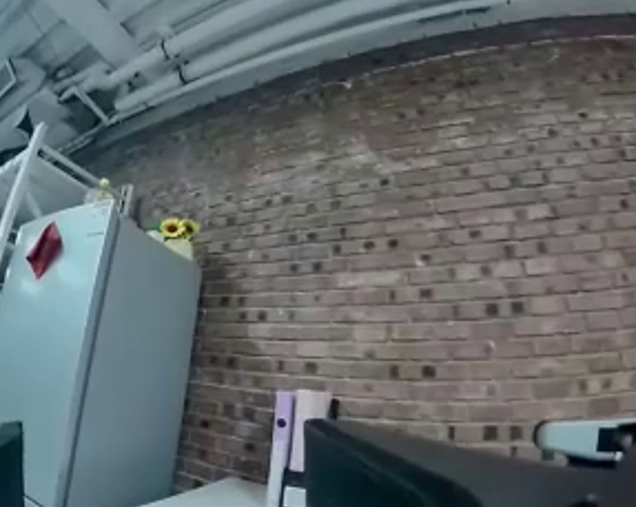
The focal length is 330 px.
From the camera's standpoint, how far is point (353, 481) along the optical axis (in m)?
0.072

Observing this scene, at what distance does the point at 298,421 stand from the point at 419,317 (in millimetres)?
507

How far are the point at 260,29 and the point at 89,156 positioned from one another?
1.507m

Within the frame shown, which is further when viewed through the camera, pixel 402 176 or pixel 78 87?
pixel 78 87

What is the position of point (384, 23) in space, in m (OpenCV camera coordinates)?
(0.355, -0.978, 1.380)

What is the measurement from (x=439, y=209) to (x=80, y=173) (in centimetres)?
149.9

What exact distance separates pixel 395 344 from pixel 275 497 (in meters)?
0.572

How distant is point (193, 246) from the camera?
1422 millimetres

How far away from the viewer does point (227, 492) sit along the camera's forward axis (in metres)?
0.861

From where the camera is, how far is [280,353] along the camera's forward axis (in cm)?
117.1

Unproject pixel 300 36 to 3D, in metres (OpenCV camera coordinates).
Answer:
(-0.015, -0.980, 1.420)

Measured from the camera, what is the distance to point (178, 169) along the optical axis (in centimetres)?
163.0

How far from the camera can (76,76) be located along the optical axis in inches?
61.74

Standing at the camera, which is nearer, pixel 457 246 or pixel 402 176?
pixel 457 246

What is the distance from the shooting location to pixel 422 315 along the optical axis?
1.117 metres

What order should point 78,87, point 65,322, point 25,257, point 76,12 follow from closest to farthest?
1. point 65,322
2. point 25,257
3. point 76,12
4. point 78,87

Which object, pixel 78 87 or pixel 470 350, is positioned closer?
pixel 470 350

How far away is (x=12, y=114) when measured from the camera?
157.0cm

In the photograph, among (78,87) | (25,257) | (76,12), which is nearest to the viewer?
(25,257)

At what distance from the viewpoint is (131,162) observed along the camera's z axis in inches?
69.99

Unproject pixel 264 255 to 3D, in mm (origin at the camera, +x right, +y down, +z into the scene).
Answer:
(-203, 9, 1322)

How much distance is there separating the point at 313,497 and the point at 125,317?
920 mm

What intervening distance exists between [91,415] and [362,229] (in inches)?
41.62
